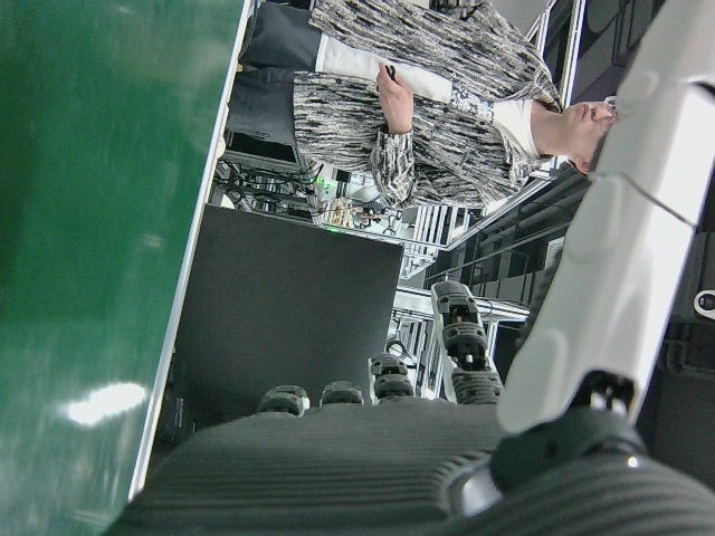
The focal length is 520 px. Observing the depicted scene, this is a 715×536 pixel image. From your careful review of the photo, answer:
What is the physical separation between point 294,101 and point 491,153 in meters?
0.543

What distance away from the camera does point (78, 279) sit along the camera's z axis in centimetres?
16.6

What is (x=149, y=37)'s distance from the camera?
0.593 ft

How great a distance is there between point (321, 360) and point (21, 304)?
1.491 feet

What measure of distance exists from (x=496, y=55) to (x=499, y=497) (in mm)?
1423

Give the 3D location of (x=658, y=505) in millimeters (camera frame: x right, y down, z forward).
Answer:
(43, 33, 74)

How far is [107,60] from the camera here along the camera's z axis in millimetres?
158

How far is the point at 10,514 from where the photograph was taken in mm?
151

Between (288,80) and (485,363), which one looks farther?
(288,80)

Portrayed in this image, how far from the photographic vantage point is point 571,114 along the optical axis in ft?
4.441

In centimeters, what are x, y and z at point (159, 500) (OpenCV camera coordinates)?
(-3.6, 4.1, 9.2)

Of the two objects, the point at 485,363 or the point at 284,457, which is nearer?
the point at 284,457

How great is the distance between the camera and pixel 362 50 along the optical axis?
129.9cm

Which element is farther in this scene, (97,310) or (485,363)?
(485,363)

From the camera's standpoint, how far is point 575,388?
0.298ft

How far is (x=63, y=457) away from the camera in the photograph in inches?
6.93

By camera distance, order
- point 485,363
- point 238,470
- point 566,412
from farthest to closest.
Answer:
point 485,363
point 238,470
point 566,412

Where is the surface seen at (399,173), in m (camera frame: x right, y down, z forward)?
(0.106, -0.258, 1.361)

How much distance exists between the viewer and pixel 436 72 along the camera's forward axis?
4.347ft

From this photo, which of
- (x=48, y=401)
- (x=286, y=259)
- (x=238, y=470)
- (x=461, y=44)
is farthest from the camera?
(x=461, y=44)

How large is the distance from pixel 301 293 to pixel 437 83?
37.24 inches

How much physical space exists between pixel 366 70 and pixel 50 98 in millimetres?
1271

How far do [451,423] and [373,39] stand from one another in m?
1.309
